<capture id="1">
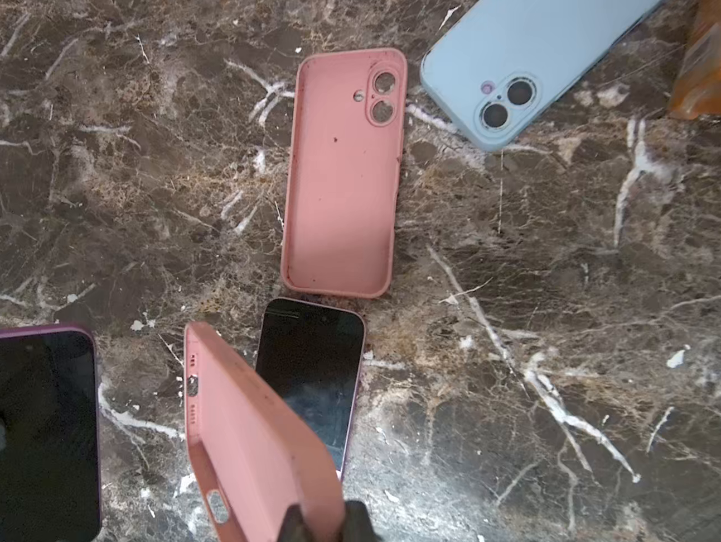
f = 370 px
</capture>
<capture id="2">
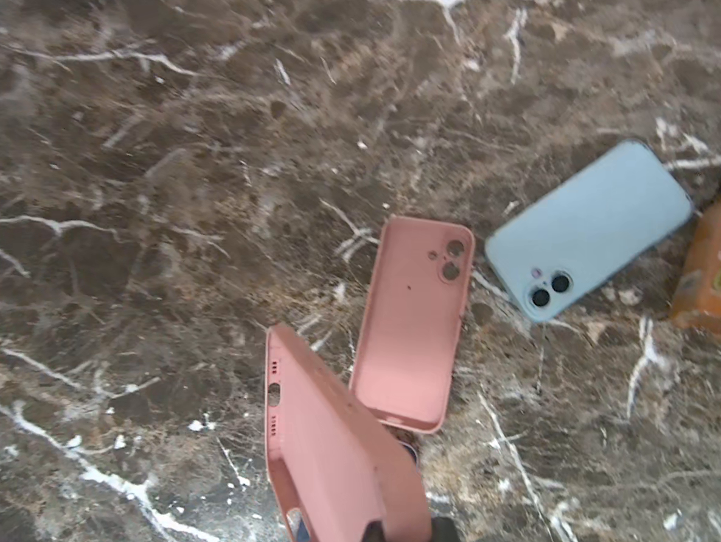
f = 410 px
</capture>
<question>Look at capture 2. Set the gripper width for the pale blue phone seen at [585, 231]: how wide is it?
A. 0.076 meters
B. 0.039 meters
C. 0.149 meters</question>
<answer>A</answer>
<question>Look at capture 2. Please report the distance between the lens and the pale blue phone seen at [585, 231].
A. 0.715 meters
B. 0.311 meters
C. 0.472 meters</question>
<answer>B</answer>
